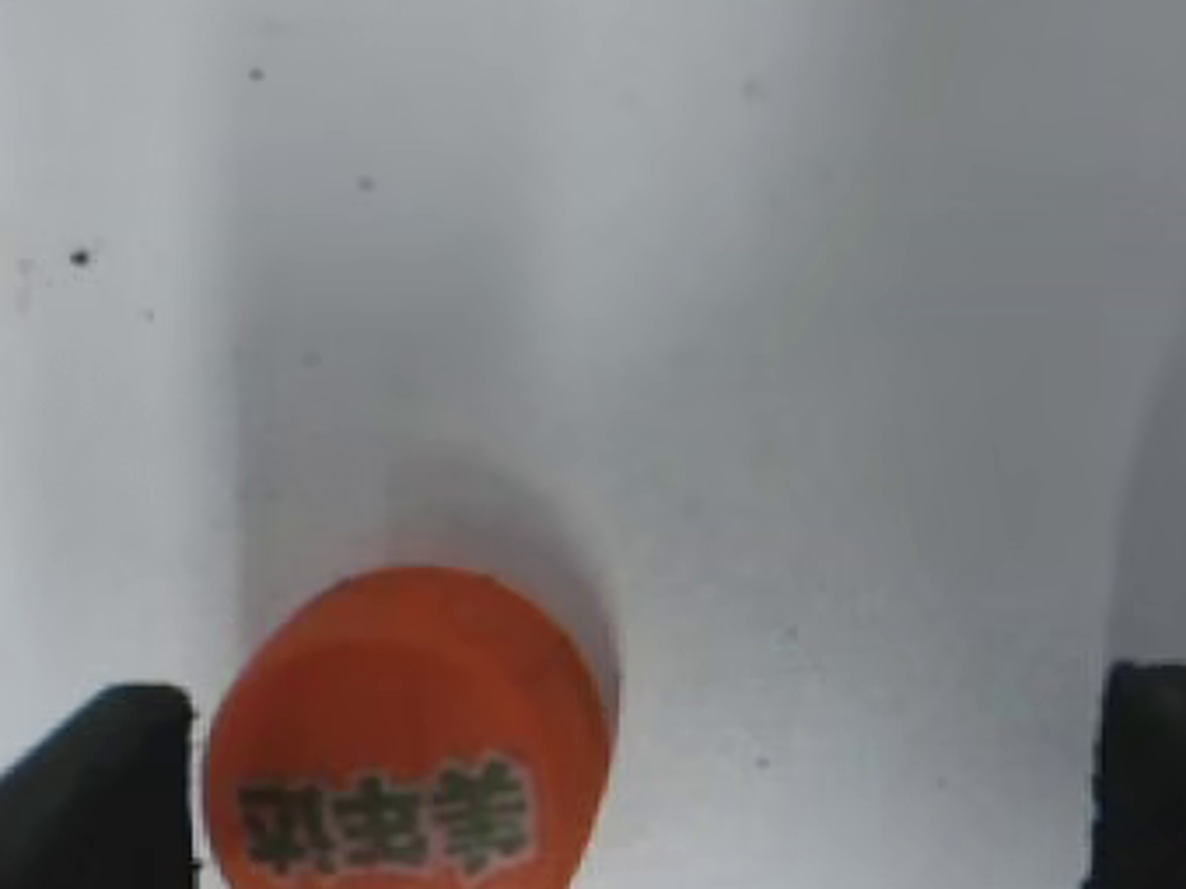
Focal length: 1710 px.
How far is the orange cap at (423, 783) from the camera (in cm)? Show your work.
Physical size ≈ 2.8 cm
Edges: (250, 668), (568, 880)
Size in the image = √((568 - 250)² + (880 - 668)²) = 382 px
Depth = focal length × physical size / size in the image = 1710 × 2.8 / 382 = 12.5 cm
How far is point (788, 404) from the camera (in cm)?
12.3
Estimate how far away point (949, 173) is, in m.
0.117
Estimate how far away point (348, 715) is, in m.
0.122
